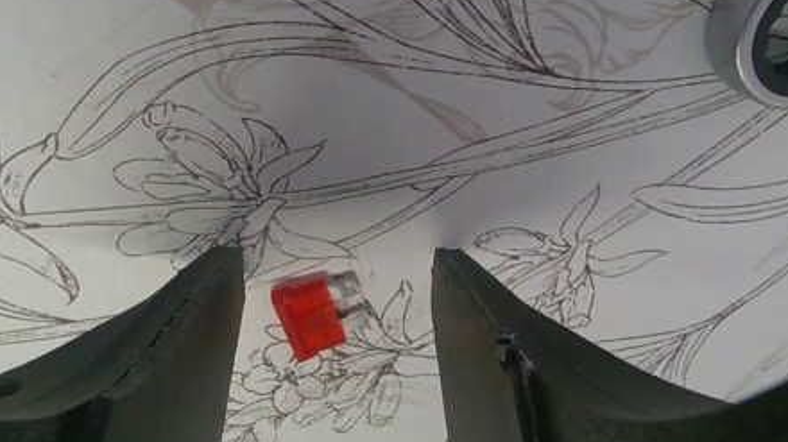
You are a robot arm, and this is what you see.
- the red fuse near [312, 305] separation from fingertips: 0.014 meters
